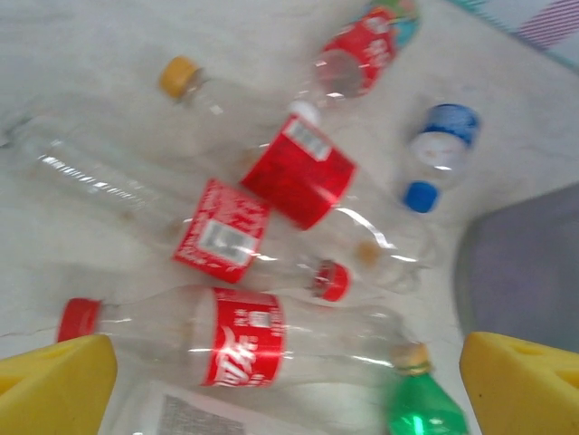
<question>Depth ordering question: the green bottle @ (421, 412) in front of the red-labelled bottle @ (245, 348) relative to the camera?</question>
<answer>Nope</answer>
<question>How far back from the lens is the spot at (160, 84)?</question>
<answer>Approximately 254 mm</answer>
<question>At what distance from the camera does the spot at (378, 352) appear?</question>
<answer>Approximately 306 mm</answer>
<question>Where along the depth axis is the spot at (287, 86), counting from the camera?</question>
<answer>Approximately 345 mm</answer>
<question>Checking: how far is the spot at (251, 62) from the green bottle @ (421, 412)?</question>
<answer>Approximately 333 mm</answer>
